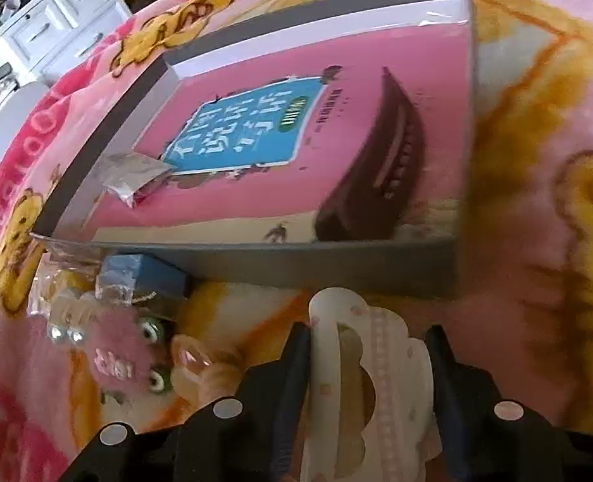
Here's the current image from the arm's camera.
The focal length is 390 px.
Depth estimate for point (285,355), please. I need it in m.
Looks like 0.105m.

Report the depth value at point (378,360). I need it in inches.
Its depth is about 4.2in.

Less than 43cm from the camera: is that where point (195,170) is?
yes

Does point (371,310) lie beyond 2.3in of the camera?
yes

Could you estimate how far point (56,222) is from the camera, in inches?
Around 11.0in.

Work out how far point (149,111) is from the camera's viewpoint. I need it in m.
About 0.356m from the camera.

